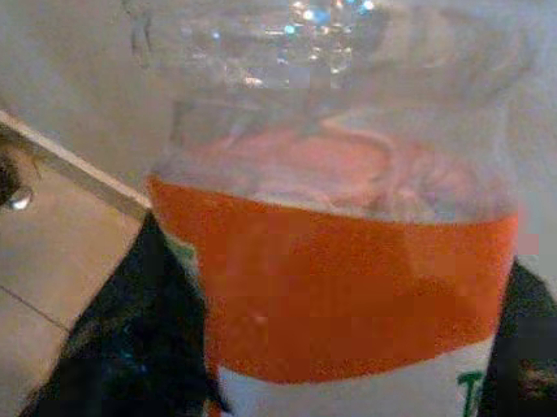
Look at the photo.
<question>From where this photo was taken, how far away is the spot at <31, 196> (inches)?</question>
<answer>Estimated at 32.6 inches.</answer>
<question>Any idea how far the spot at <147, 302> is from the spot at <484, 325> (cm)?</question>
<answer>Somewhere around 3.9 centimetres.</answer>
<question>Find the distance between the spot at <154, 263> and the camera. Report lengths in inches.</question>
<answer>2.7 inches.</answer>
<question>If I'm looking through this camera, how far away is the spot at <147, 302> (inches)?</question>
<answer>It's 2.5 inches away.</answer>
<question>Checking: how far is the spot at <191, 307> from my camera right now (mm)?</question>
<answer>The spot at <191, 307> sits about 66 millimetres away.</answer>
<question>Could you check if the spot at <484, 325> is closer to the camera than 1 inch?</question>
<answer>No.</answer>
